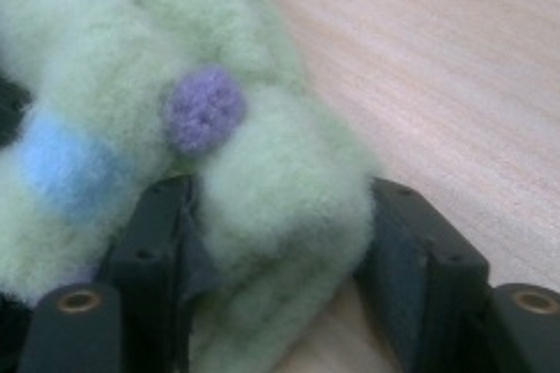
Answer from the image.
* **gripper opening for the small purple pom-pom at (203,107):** 1.4 cm
